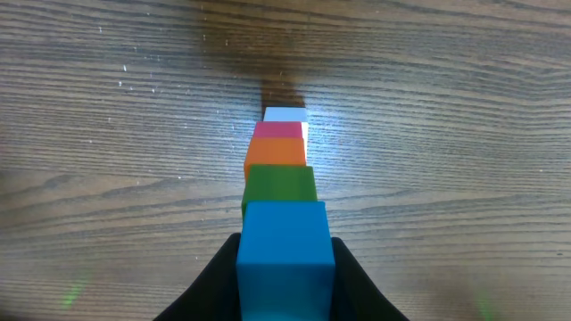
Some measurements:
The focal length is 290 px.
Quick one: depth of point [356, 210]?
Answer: About 22.8 centimeters.
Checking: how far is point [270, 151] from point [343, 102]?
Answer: Around 8.0 centimeters, point to point.
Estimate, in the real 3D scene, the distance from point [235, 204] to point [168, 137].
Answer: Just about 7.0 centimeters.
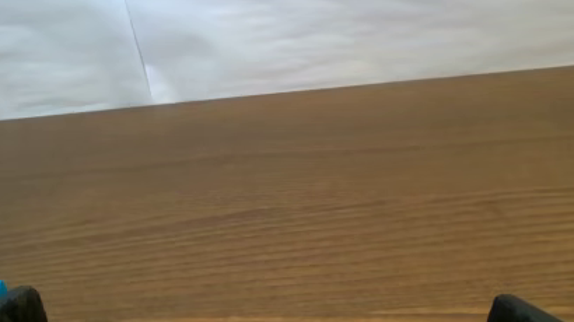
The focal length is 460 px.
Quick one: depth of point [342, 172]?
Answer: About 45.6 centimeters.
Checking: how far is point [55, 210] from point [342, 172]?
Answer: Around 29.2 centimeters, point to point.
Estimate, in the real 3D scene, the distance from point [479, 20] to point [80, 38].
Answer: Just about 51.5 centimeters.
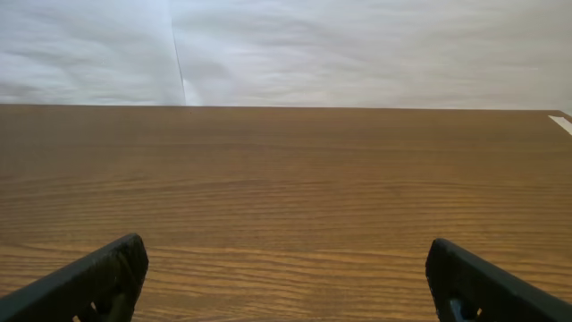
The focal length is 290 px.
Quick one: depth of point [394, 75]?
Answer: About 58.6 centimeters.
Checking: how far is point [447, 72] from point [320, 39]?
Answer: Around 26.3 centimeters, point to point.
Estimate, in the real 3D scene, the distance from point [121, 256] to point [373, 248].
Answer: Just about 28.0 centimeters.
